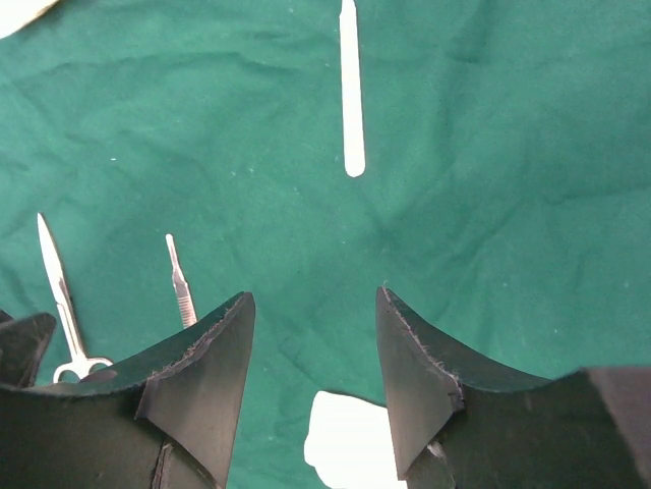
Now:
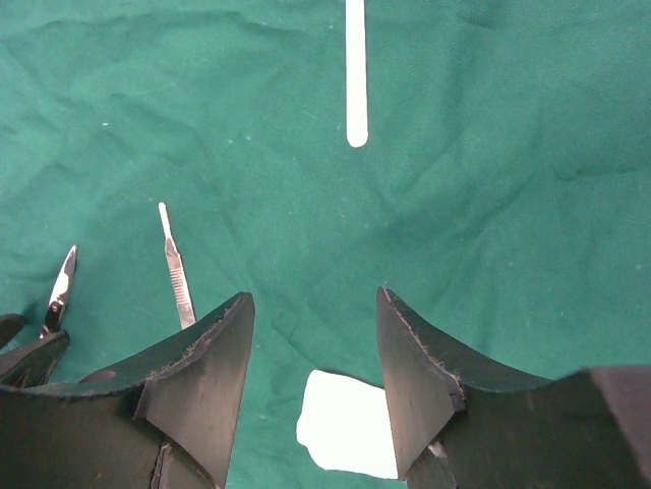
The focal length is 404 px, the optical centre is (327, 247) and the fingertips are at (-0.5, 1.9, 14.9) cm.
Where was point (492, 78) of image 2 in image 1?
[481, 111]
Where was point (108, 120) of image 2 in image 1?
[116, 155]
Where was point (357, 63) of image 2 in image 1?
[352, 99]
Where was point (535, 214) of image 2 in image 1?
[526, 237]
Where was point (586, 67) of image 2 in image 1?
[567, 99]
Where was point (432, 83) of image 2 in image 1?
[424, 115]
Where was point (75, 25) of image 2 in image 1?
[84, 67]
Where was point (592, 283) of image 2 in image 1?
[583, 301]
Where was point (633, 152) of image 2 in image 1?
[615, 177]
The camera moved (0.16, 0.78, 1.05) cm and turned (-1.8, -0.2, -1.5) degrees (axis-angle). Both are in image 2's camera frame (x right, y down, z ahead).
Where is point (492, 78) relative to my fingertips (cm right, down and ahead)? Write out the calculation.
Same point in image 1: (481, 111)
Lens distortion: small
With the camera's turn undone = (481, 111) rotated by (1.8, 0.2, 1.5) degrees = (488, 101)
Shift in y = 101 − 78 = 23 px
Pixels from centre = 101 − 247 = -146 px
Depth = (focal length × move down − pixels from centre × move ahead) / shift = (404 × 0.78 − (-146) × 1.05) / 23 = (315.12 − (-153.3)) / 23 = 468.42 / 23 = 20.4 cm
Right of the camera ≈ 8.4 cm
Down from the camera ≈ -8.6 cm
From the fingertips = (right, down, depth) − fingertips = (8.4, -8.6, 20.4) − (-0.5, 1.9, 14.9) = (8.9, -10.5, 5.5) cm
Between the fingers? no
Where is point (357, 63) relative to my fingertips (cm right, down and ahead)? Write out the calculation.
Same point in image 1: (352, 99)
Lens distortion: small
With the camera's turn undone = (352, 99) rotated by (1.8, 0.2, 1.5) degrees = (358, 85)
Shift in y = 85 − 63 = 22 px
Pixels from centre = 85 − 247 = -162 px
Depth = (focal length × move down − pixels from centre × move ahead) / shift = (404 × 0.78 − (-162) × 1.05) / 22 = (315.12 − (-170.1)) / 22 = 485.22 / 22 = 22.1 cm
Right of the camera = (x − centre x) × depth / focal length = (357 − 327) × 22.1 / 404 = 1.6 cm
Down from the camera = (y − centre y) × depth / focal length = (63 − 247) × 22.1 / 404 = -10.1 cm
From the fingertips = (right, down, depth) − fingertips = (1.6, -10.1, 22.1) − (-0.5, 1.9, 14.9) = (2.1, -12.0, 7.2) cm
Between the fingers? no
